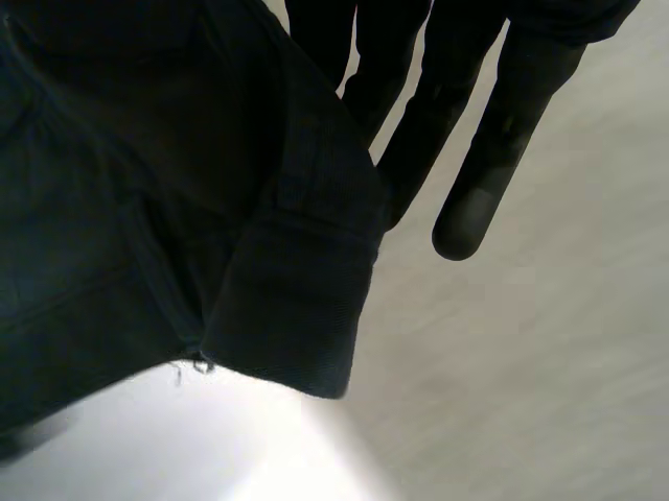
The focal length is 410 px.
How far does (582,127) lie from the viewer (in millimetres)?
514

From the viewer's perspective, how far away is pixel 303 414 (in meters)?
0.556

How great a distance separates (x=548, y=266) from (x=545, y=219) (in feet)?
0.198

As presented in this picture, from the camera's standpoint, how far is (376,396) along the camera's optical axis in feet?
1.958

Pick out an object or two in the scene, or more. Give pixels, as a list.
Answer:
- garment (157, 209)

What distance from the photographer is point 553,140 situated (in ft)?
1.722

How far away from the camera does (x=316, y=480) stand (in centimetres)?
50.8

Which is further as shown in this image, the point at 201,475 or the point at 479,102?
the point at 479,102

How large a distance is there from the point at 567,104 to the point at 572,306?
0.841 feet

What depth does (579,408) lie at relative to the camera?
1.660 ft

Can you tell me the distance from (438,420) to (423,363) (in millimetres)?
79

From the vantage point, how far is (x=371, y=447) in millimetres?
596

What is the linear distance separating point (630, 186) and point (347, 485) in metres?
0.518

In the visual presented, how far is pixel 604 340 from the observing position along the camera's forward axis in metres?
0.499

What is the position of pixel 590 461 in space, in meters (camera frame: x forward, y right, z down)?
(0.500, 0.318, 0.264)

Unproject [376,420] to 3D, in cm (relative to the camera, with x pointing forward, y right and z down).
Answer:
(59.6, 6.7, 25.2)
